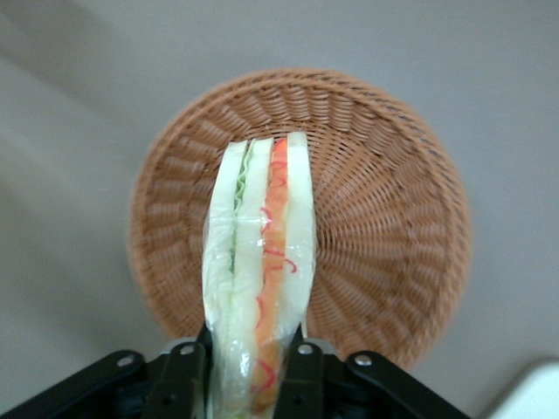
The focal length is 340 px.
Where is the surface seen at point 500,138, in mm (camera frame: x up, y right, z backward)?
(69, 198, -305)

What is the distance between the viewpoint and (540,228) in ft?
1.025

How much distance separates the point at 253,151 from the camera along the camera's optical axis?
17.4cm

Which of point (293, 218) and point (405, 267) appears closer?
point (293, 218)

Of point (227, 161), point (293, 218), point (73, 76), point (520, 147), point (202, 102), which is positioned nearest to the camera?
point (293, 218)

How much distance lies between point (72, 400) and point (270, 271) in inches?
2.97

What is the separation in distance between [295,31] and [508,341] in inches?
14.32

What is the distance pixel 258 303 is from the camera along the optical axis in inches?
5.23

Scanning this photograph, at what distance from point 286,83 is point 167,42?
0.146 meters

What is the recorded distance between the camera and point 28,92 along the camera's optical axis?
357 mm

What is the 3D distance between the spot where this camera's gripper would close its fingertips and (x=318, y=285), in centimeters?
17.9

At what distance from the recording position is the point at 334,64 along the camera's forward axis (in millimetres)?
313

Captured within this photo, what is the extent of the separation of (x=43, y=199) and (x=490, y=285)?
0.477m

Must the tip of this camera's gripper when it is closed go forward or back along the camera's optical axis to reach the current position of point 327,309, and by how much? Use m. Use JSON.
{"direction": "forward", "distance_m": 0.172}

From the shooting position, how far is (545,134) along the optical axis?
0.300 m

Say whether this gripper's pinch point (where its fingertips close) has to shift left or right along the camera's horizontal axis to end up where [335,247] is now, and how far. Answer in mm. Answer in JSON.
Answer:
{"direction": "right", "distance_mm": 64}

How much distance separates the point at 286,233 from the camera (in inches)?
5.77

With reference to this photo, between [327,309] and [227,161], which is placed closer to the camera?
[227,161]

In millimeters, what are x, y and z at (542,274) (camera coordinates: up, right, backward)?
(-57, 247, -318)

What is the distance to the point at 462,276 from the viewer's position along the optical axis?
268 millimetres

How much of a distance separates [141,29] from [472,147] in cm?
33.7

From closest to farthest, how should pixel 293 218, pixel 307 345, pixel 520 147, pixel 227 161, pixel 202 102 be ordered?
1. pixel 307 345
2. pixel 293 218
3. pixel 227 161
4. pixel 202 102
5. pixel 520 147

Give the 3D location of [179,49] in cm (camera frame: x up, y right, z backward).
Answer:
(16.1, -10.0, -33.0)

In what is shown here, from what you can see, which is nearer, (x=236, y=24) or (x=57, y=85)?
(x=236, y=24)

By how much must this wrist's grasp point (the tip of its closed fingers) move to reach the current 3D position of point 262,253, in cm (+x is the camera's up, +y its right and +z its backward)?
(3.6, 0.4, 2.1)

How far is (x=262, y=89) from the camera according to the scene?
27.7 centimetres

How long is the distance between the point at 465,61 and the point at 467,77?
14 mm
